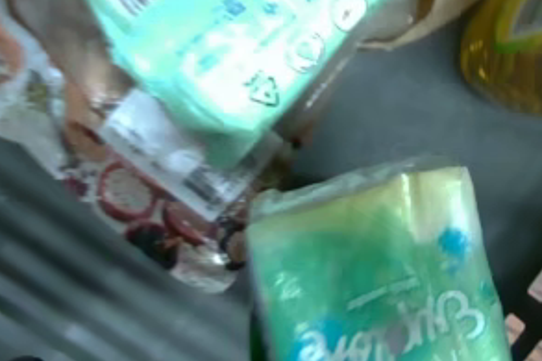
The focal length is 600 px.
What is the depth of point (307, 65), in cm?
18.4
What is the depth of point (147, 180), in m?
0.206
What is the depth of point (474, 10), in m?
0.235
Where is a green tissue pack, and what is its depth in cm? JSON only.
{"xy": [380, 336], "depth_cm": 13.2}
